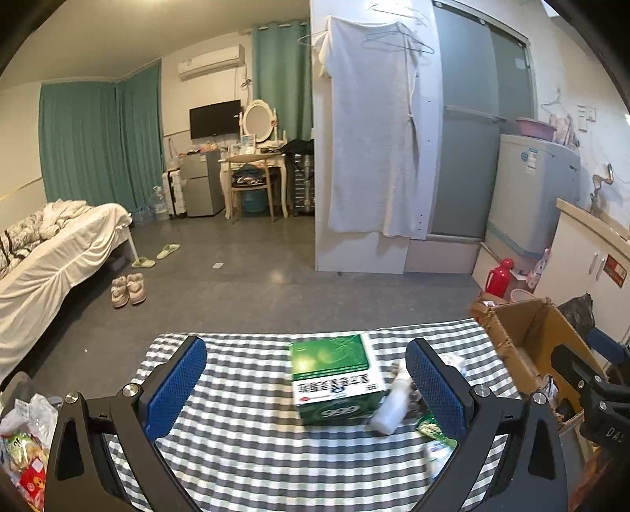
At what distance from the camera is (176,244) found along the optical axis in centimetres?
214.1

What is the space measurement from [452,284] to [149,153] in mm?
4101

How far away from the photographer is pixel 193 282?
1559mm

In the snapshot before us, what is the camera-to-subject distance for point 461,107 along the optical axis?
1.015 meters

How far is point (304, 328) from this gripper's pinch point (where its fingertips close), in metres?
1.087

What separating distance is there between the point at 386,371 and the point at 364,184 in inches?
46.34

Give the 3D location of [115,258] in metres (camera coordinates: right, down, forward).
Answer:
(-1.794, -0.106, 1.779)

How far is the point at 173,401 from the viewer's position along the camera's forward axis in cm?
7.1

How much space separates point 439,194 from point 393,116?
58.1 centimetres

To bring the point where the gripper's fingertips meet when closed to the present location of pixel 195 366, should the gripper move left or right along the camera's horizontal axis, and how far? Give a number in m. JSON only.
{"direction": "left", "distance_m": 0.049}

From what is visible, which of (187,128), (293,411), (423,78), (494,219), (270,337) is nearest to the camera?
(293,411)

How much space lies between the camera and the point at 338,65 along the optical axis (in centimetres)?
93.4

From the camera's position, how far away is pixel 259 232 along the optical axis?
2298 millimetres

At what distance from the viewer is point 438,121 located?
108.7 centimetres

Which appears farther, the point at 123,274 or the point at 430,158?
the point at 123,274

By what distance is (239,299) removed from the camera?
55.35 inches

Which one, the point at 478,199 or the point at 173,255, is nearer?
the point at 478,199

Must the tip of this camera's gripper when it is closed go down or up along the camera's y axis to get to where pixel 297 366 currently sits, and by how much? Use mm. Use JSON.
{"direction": "down", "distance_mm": 65}

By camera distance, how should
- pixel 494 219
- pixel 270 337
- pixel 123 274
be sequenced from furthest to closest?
1. pixel 123 274
2. pixel 494 219
3. pixel 270 337

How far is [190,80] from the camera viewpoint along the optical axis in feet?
7.306

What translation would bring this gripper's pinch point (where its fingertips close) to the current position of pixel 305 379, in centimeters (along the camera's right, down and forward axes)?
(0.0, 7.5, 9.6)

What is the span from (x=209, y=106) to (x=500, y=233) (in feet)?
10.810

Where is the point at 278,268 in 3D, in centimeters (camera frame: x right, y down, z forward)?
(-19.3, -1.2, 169.5)

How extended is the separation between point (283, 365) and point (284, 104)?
2.911 metres

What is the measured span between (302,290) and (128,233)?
5.389ft

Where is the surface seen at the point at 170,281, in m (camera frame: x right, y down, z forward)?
(-0.985, 0.085, 1.578)

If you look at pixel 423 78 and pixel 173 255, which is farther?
pixel 173 255
